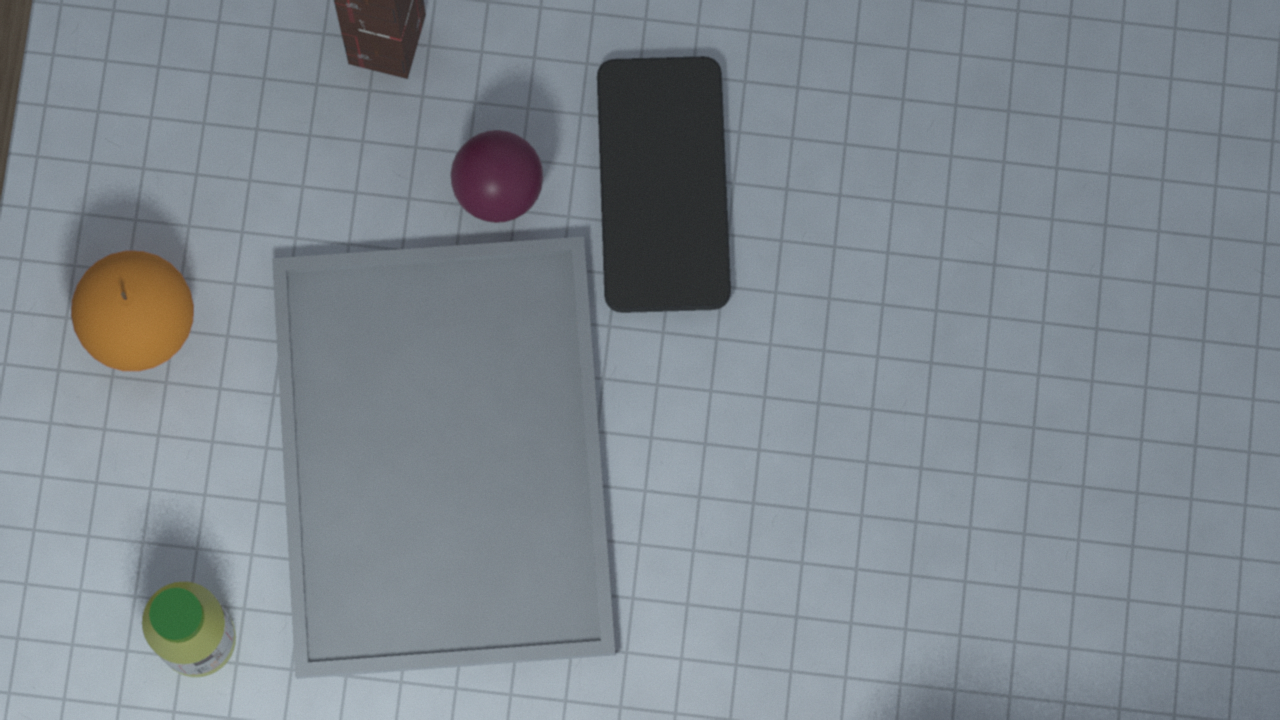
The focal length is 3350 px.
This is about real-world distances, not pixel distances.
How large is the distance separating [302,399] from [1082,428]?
0.476 meters

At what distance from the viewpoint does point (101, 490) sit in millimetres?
2025

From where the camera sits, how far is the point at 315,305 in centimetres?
204.9

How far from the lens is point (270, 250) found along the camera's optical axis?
2.059 meters

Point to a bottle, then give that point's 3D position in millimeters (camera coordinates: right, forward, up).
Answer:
(189, 629), at (-256, 1900, -153)

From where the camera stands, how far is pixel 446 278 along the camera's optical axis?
6.738 ft

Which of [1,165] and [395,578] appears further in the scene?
[1,165]

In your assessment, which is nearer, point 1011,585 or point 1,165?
point 1011,585

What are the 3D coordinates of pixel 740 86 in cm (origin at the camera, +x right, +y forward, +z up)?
(6.3, 208.6, 17.1)

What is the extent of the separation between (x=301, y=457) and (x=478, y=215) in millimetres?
182

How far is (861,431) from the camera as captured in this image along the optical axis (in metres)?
2.041

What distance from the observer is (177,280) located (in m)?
2.002

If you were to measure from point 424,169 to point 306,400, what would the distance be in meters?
0.162

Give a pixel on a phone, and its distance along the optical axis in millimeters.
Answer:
(663, 184), 2063 millimeters

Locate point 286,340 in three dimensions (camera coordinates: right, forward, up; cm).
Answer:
(-21.5, 203.6, 1.2)

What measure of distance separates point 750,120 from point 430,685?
40.3 centimetres

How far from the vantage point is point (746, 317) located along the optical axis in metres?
2.055

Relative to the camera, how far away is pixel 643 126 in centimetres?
207.1
